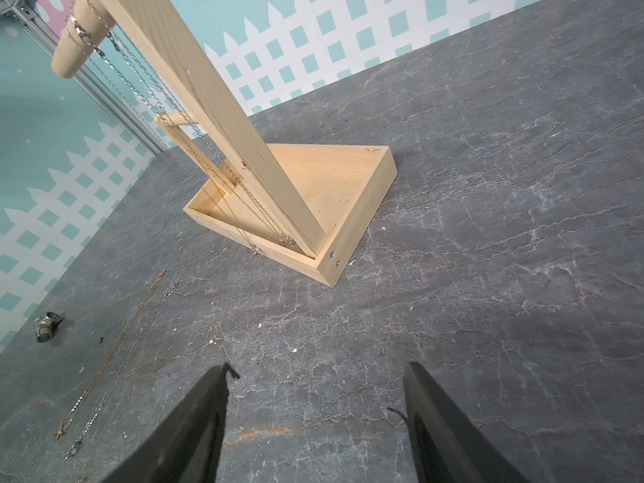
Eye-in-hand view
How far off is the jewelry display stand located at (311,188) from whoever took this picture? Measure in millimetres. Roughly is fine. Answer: about 376 mm
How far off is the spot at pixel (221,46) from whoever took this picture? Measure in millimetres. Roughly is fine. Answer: about 576 mm
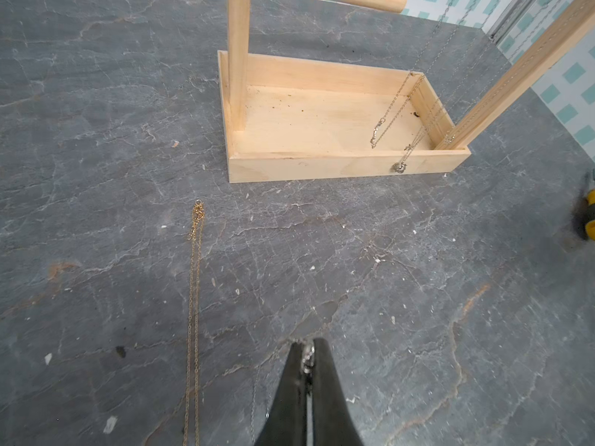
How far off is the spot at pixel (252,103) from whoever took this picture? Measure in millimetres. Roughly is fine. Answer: about 313 mm
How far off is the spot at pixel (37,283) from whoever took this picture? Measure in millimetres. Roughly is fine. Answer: about 190 mm
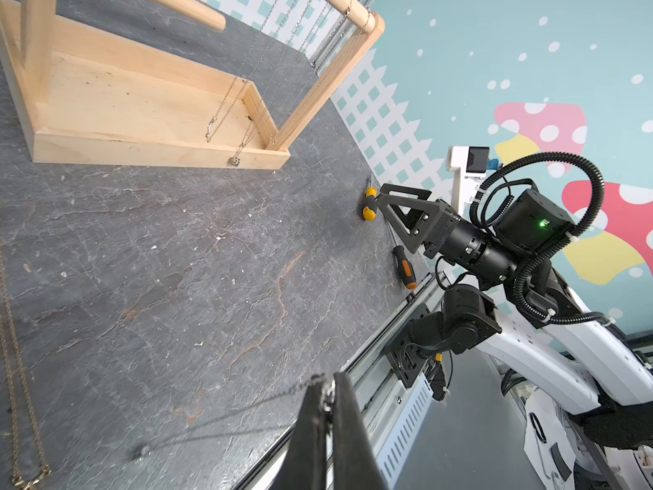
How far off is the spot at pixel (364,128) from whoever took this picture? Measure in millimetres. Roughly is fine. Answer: about 846 mm
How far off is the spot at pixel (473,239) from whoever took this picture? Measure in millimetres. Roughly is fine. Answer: about 371 mm
